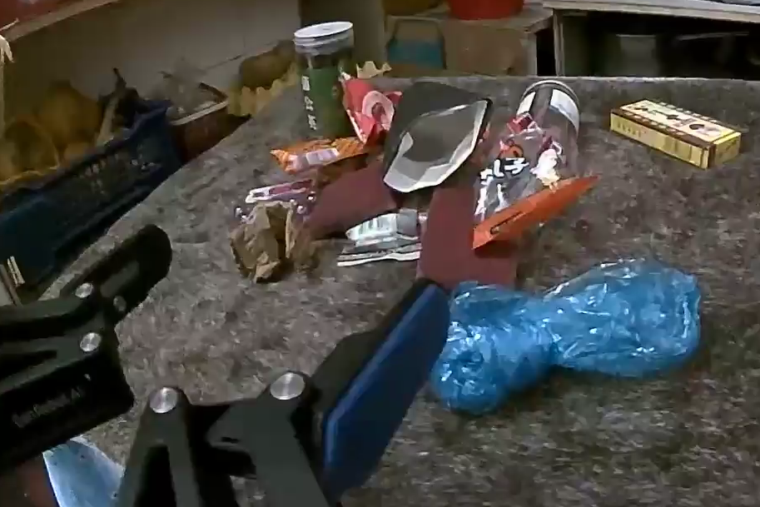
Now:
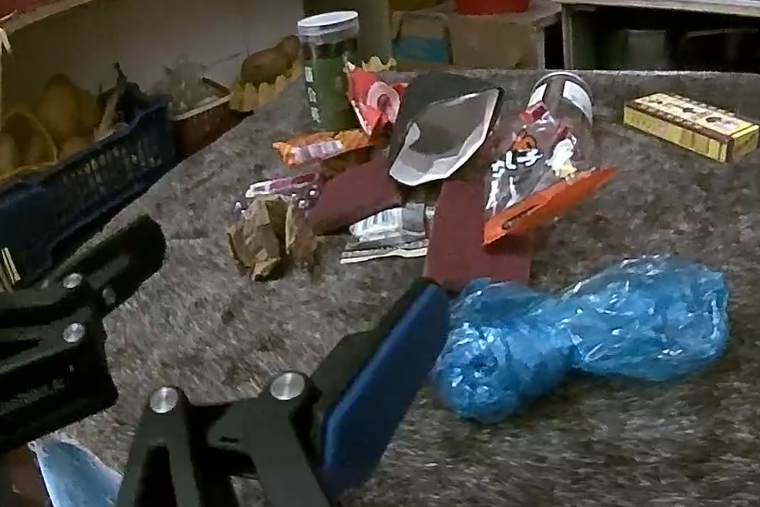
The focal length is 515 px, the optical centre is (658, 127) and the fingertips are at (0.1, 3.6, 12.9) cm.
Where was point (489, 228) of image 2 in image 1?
[478, 233]
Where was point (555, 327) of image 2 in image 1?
[537, 326]
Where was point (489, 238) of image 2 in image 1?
[478, 242]
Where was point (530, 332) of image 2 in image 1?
[514, 331]
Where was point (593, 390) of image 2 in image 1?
[573, 385]
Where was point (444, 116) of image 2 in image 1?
[436, 126]
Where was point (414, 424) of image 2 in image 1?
[408, 417]
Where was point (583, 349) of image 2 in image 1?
[562, 346]
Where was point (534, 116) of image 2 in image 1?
[521, 125]
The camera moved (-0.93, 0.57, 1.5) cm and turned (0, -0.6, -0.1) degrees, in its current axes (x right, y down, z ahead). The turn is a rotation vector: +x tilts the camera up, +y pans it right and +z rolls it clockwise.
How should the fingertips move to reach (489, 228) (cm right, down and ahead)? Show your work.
In image 1: (478, 233)
Lens distortion: small
Corrected for the turn = (478, 233) rotated by (0, 0.6, 0.1) degrees = (484, 232)
Disparity in x = 484 - 489 = -5 px, too small to triangulate
Depth by eye ≈ 27.4 cm
Right of the camera ≈ -9.5 cm
Down from the camera ≈ 5.7 cm
From the fingertips = (right, down, depth) - fingertips = (-9.5, 5.7, 27.4) - (0.1, 3.6, 12.9) = (-9.6, 2.1, 14.5) cm
Would closing now pinch that exact spot? no
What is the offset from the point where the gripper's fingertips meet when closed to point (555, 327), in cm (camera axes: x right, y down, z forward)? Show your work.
In image 1: (537, 326)
Lens distortion: too large to triangulate
Depth by eye ≈ 19.9 cm
Right of the camera ≈ -4.3 cm
Down from the camera ≈ 8.3 cm
From the fingertips = (right, down, depth) - fingertips = (-4.3, 8.3, 19.9) - (0.1, 3.6, 12.9) = (-4.4, 4.7, 7.0) cm
Would closing now pinch that exact spot? no
